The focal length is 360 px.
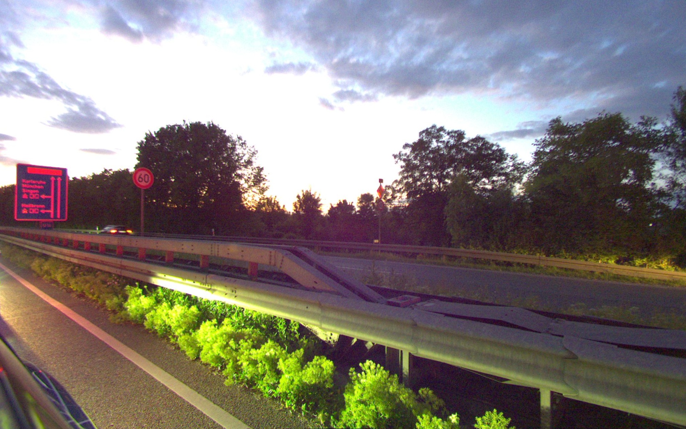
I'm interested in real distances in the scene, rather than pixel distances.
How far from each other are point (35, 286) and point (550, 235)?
18.3m

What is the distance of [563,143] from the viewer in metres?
14.5

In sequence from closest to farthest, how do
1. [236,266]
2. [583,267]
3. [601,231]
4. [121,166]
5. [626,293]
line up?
[236,266] → [626,293] → [583,267] → [601,231] → [121,166]

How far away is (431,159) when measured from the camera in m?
33.1

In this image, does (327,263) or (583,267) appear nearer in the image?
(583,267)

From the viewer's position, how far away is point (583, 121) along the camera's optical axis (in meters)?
14.9

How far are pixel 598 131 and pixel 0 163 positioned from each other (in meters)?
30.1

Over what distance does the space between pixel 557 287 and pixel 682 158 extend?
22.6 feet

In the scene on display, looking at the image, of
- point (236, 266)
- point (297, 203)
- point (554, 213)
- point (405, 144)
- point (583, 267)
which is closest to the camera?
point (236, 266)

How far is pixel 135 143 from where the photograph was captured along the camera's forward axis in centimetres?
3876

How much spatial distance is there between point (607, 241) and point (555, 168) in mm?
4764

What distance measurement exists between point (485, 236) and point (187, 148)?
2715 cm

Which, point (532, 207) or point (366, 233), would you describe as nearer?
point (532, 207)

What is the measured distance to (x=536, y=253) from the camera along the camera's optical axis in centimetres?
1612

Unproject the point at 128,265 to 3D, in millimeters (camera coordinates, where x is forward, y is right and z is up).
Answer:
(6664, -3915, -956)

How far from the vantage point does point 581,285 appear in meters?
10.2

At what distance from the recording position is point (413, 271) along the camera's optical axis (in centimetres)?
1279

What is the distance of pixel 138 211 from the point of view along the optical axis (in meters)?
43.3

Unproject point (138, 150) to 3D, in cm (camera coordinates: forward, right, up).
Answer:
(3899, -2183, 667)

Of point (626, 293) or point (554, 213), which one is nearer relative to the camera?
point (626, 293)

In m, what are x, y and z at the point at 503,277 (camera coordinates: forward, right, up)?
(11.50, 5.34, -2.01)

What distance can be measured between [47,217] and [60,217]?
25.0 inches

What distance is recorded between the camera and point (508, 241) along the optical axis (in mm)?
17126
